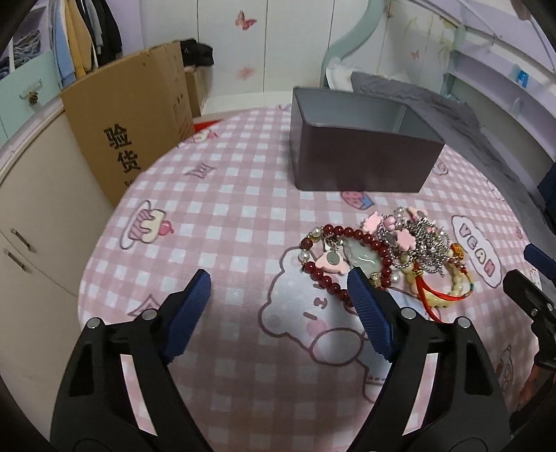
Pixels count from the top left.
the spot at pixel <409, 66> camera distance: 1094mm
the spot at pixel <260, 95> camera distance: 1167mm
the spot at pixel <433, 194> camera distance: 201mm
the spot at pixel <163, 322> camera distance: 66mm
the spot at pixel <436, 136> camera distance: 159mm
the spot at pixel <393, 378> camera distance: 40mm
